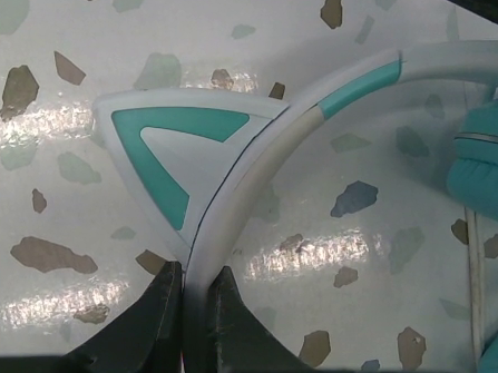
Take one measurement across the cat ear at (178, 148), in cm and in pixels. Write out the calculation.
True size ≈ 4.0 cm
Opposite edges: (99, 98), (224, 177)
Apparent size = √((224 - 99)² + (177 - 98)²) = 148 px
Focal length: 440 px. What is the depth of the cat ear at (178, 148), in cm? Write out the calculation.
Depth = focal length · true size / apparent size = 440 · 4.0 / 148 = 11.9 cm
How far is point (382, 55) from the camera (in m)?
0.111
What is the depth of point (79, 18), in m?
0.152
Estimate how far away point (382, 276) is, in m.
0.169
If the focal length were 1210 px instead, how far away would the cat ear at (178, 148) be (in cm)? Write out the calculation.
Depth = focal length · true size / apparent size = 1210 · 4.0 / 148 = 32.7 cm
